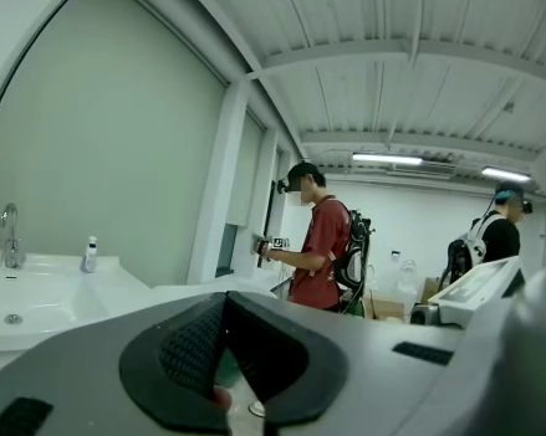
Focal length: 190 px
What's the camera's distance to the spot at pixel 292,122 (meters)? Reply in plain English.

Estimated at 2.77 m.

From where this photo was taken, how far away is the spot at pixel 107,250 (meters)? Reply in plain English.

Close to 0.82 m.

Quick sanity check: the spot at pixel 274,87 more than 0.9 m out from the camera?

Yes

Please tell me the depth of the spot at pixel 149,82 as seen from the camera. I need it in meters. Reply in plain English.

0.88 m or so.

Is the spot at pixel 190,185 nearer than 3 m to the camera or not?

Yes

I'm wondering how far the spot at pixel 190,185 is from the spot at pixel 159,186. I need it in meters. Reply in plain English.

My estimate is 0.32 m.

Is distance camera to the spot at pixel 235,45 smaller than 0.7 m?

No

